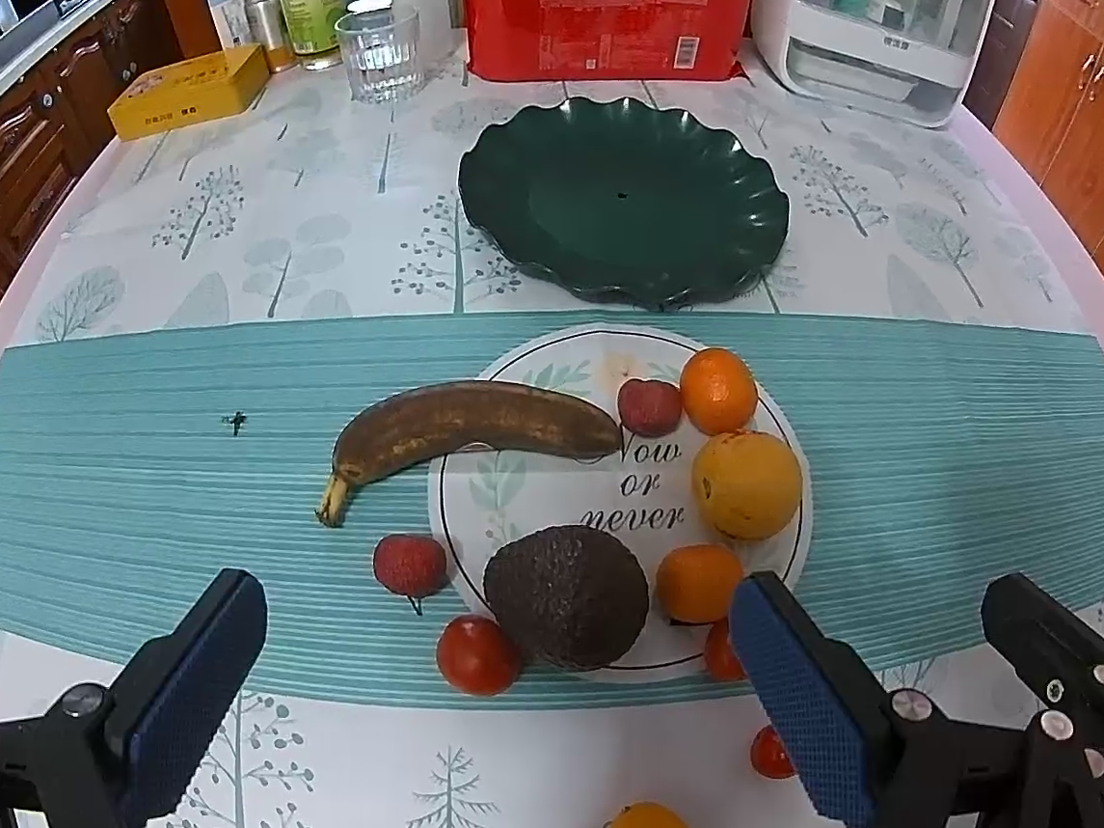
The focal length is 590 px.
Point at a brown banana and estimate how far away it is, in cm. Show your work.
Location: (476, 425)
Endpoints: (331, 468), (590, 403)
Size in pixels = √((590 − 331)² + (468 − 403)²) = 267 px
Real size ≈ 13.3 cm
Distance from the camera = focal length × real size / size in pixels = 590 × 13.3 / 267 = 29.4 cm
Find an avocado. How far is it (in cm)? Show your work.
Location: (567, 594)
Endpoints: (507, 639), (634, 554)
Size in pixels = √((634 − 507)² + (639 − 554)²) = 153 px
Real size ≈ 6.2 cm
Distance from the camera = focal length × real size / size in pixels = 590 × 6.2 / 153 = 23.9 cm
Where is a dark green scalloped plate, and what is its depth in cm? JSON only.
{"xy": [625, 205], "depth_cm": 40.7}
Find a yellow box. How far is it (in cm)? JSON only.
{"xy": [186, 93], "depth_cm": 52.1}
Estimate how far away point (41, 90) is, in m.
1.06
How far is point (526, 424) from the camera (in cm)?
28.8
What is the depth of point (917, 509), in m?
0.28
